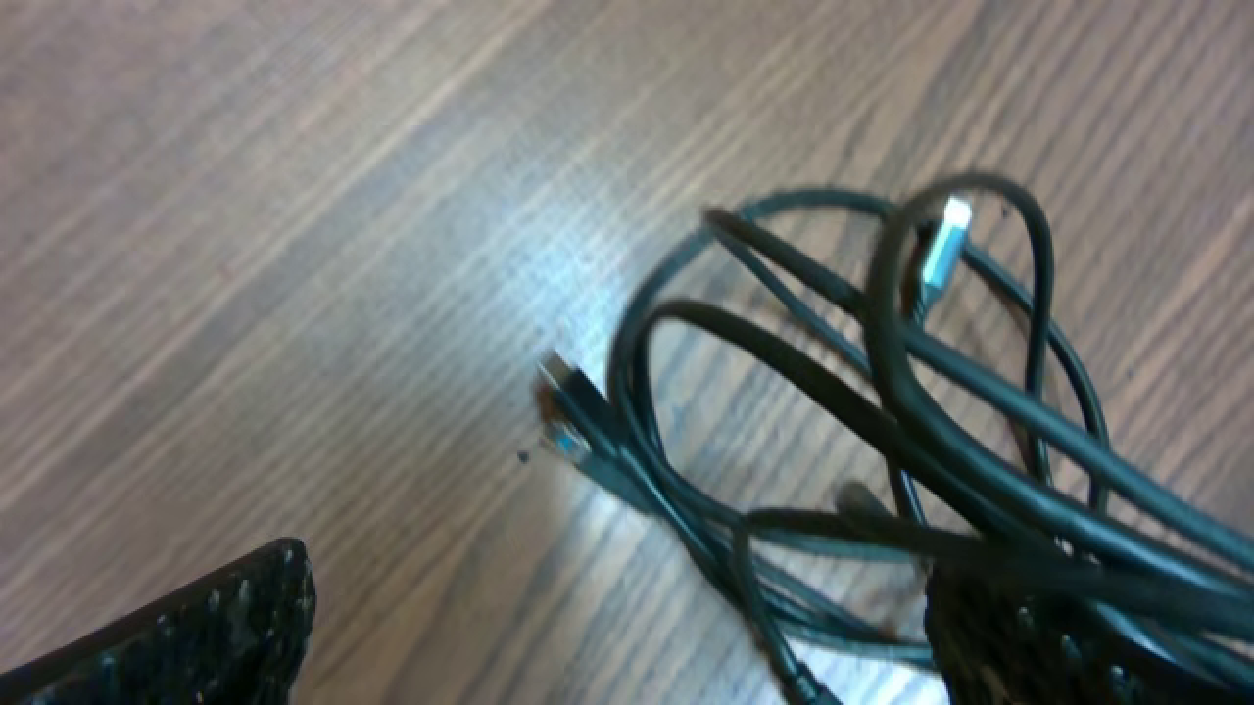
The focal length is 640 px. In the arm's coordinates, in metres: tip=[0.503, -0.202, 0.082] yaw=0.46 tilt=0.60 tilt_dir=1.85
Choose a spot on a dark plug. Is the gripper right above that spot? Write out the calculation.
Dark plug: pixel (569, 408)
Where the gripper would land: (587, 512)
Error right in the image ≈ -0.005 m
Error up in the image ≈ 0.029 m
Image right, in the arm's axes = (cos(yaw), sin(yaw)) = (cos(0.46), sin(0.46)) = (0.896, 0.444)
Image up, in the arm's axes = (-sin(yaw), cos(yaw)) = (-0.444, 0.896)
Move = error right × image right + error up × image up = -0.005 × (0.896, 0.444) + 0.029 × (-0.444, 0.896) = (-0.017, 0.024) m
New position = tip + move = (0.503, -0.202) + (-0.017, 0.024) = (0.486, -0.178) m
Length of the move = √((-0.017)² + 0.024²) = 0.029 m
Lined up (within 0.02 m)? 0.029 ≥ 0.02, so no
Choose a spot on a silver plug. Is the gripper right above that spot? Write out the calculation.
Silver plug: pixel (947, 243)
Where the gripper would land: (587, 512)
Error right in the image ≈ 0.110 m
Error up in the image ≈ 0.083 m
Image right, in the arm's axes = (cos(yaw), sin(yaw)) = (cos(0.46), sin(0.46)) = (0.896, 0.444)
Image up, in the arm's axes = (-sin(yaw), cos(yaw)) = (-0.444, 0.896)
Move = error right × image right + error up × image up = 0.110 × (0.896, 0.444) + 0.083 × (-0.444, 0.896) = (0.062, 0.123) m
New position = tip + move = (0.503, -0.202) + (0.062, 0.123) = (0.565, -0.079) m
Length of the move = √(0.062² + 0.123²) = 0.138 m
Lined up (within 0.02 m)? 0.138 ≥ 0.02, so no
